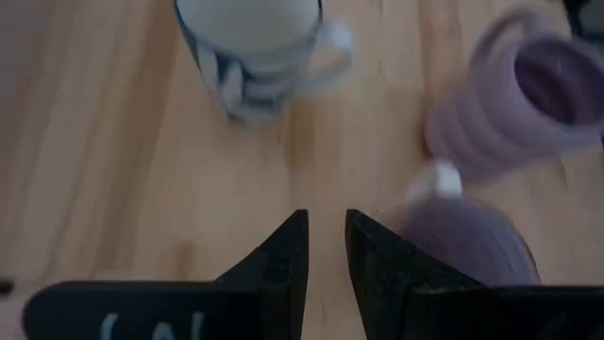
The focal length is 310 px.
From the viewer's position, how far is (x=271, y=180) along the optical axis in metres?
0.254

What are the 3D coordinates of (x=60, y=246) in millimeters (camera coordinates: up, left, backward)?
(-52, 171, -213)

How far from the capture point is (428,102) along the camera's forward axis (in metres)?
0.305

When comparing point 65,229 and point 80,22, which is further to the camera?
point 80,22

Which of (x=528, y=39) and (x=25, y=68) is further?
(x=25, y=68)

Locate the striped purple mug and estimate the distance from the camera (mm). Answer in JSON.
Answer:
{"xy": [467, 240], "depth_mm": 148}

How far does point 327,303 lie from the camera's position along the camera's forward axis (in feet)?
0.762

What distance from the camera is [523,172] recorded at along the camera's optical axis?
29.9cm

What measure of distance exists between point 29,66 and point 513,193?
0.441 meters

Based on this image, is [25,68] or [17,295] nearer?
[17,295]

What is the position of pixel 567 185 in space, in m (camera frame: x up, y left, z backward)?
(-0.013, -0.264, -0.303)

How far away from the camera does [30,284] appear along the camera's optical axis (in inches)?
8.01

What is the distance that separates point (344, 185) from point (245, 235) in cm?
9.3

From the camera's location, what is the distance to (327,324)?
0.228m

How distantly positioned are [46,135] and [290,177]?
0.192 metres

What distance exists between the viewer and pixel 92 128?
24.2cm

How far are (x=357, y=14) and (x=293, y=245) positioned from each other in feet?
1.031

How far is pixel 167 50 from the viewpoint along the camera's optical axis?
0.899 ft
